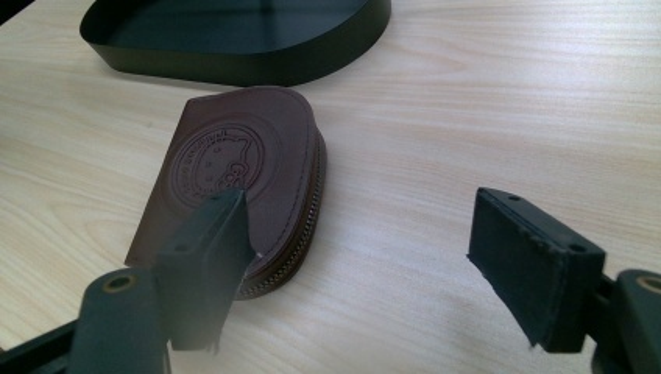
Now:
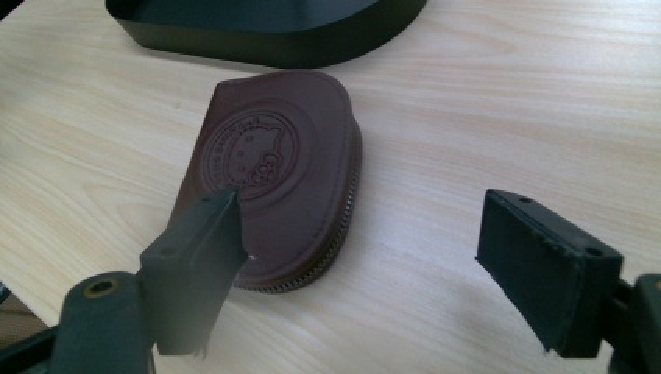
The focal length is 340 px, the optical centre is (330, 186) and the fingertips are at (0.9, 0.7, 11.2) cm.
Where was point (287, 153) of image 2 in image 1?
[253, 162]
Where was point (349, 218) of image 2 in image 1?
[314, 223]
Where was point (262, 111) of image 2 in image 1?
[230, 124]
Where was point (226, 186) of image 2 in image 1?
[193, 195]
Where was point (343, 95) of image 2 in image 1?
[306, 108]
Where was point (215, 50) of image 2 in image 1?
[187, 72]
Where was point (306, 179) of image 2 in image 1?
[271, 186]
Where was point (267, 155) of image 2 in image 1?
[234, 164]
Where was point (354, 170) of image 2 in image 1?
[318, 177]
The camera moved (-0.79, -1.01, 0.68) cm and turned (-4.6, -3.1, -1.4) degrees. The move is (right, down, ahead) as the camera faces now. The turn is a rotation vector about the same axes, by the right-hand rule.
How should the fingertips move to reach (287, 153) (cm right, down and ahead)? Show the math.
Match in image 1: (253, 162)
Lens distortion: small
With the camera's turn undone = (253, 162) rotated by (4.6, 3.1, 1.4) degrees = (272, 133)
Parallax in y = 133 - 153 = -20 px
Pixels from centre = 133 - 186 = -53 px
Depth = (focal length * move down - pixels from centre * move ahead) / parallax = (340 * (-1.01) - (-53) * 0.68) / (-20) = (-343.4 - (-36.04)) / (-20) = -307.36 / (-20) = 15.4 cm
Right of the camera = (x - centre x) * depth / focal length = (287 - 330) * 15.4 / 340 = -1.9 cm
Down from the camera = (y - centre y) * depth / focal length = (153 - 186) * 15.4 / 340 = -1.5 cm
Offset = (right, down, depth) - fingertips = (-1.9, -1.5, 15.4) - (0.9, 0.7, 11.2) = (-2.8, -2.2, 4.2) cm
Between the fingers? no
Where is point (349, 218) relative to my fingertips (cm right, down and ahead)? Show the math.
Match in image 1: (314, 223)
Lens distortion: small
With the camera's turn undone = (314, 223) rotated by (4.6, 3.1, 1.4) degrees = (332, 195)
Parallax in y = 195 - 218 = -23 px
Pixels from centre = 195 - 186 = 9 px
Depth = (focal length * move down - pixels from centre * move ahead) / parallax = (340 * (-1.01) - 9 * 0.68) / (-23) = (-343.4 - 6.12) / (-23) = -349.52 / (-23) = 15.2 cm
Right of the camera = (x - centre x) * depth / focal length = (349 - 330) * 15.2 / 340 = 0.8 cm
Down from the camera = (y - centre y) * depth / focal length = (218 - 186) * 15.2 / 340 = 1.4 cm
Offset = (right, down, depth) - fingertips = (0.8, 1.4, 15.2) - (0.9, 0.7, 11.2) = (-0.1, 0.7, 4.0) cm
Between the fingers? no
